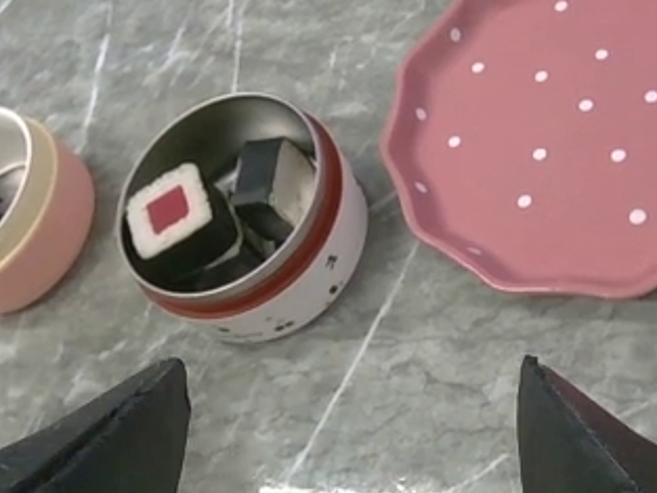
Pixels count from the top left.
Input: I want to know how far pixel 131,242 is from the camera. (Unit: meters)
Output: 0.400
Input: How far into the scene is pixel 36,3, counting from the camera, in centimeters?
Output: 63.0
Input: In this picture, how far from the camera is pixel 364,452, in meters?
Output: 0.360
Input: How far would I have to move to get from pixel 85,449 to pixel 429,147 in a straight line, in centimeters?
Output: 32.5
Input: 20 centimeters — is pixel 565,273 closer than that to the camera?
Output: no
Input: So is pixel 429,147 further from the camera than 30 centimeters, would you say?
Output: yes
